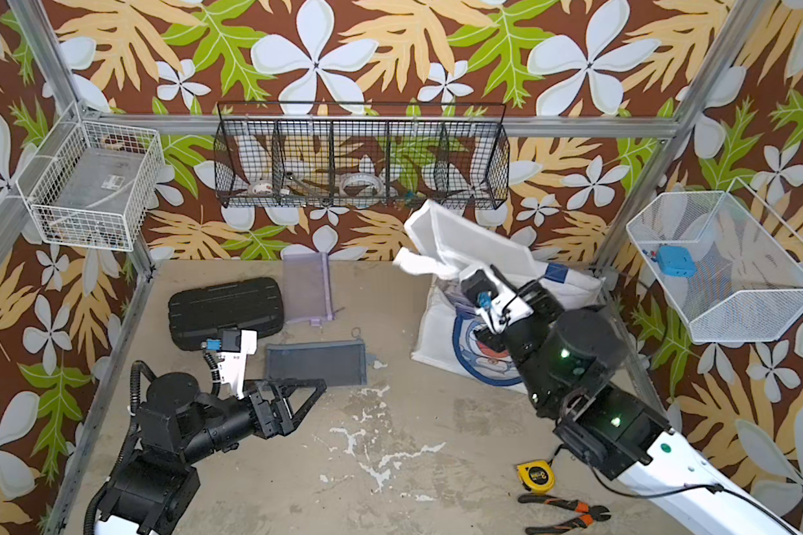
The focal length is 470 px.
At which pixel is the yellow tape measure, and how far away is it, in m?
(535, 476), 0.865 m
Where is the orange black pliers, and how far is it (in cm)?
(585, 513), 84.0 cm
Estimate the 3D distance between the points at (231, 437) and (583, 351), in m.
0.414
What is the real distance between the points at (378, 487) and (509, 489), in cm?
24.3
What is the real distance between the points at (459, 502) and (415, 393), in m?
0.234
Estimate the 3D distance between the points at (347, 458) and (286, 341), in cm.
30.8
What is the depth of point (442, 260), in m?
0.567
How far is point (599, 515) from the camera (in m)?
0.841
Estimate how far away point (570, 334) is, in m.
0.464
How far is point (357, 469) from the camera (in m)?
0.899
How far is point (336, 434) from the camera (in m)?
0.940
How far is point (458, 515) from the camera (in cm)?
84.9
